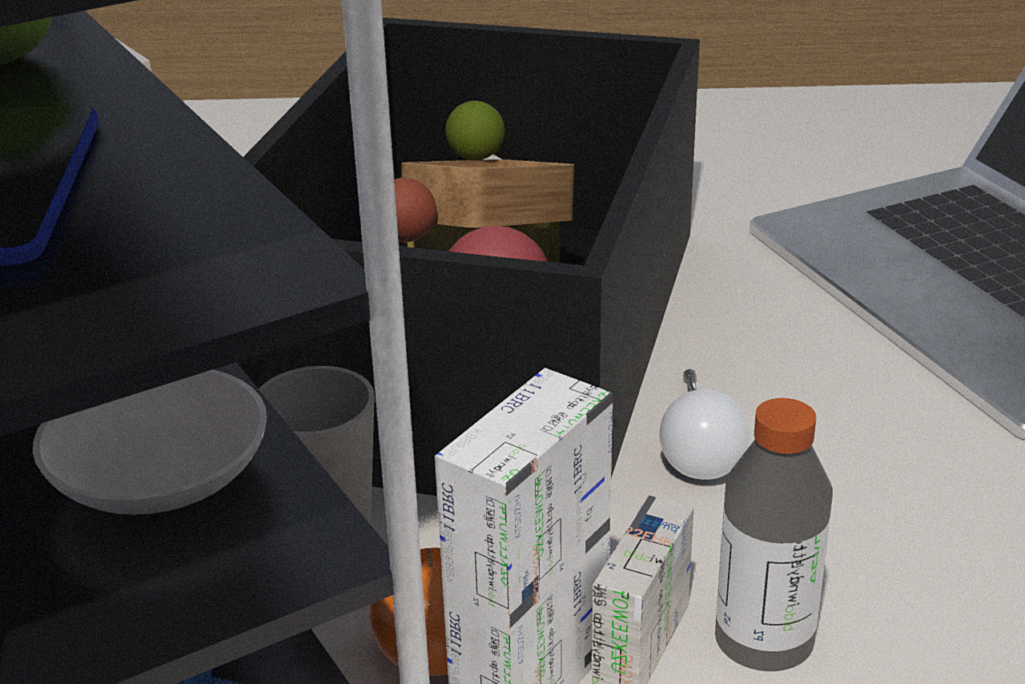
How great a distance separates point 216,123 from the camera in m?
1.42

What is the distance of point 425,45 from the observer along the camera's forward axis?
45.55 inches

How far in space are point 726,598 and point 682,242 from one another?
0.44m

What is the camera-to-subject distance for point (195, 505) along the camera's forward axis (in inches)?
26.18

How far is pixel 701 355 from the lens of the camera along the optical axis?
41.14 inches

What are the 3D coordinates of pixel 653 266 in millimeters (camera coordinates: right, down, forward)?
(97, -52, 1000)

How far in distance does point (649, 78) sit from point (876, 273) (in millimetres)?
231

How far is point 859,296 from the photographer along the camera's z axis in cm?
108.7

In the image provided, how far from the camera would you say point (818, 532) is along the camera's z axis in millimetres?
735

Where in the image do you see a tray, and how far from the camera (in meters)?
(496,191), 0.960 meters

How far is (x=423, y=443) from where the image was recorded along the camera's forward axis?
893 millimetres

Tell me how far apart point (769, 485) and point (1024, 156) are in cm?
63.2

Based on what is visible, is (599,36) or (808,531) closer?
(808,531)

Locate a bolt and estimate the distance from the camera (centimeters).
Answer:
(690, 379), 100.6 centimeters

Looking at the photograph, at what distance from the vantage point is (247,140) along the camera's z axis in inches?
54.44

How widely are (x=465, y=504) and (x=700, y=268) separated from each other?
1.752 ft

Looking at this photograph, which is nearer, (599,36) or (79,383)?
(79,383)

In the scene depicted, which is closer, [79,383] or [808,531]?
[79,383]

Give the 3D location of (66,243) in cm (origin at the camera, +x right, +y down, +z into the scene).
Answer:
(-18.1, -4.0, 58.7)
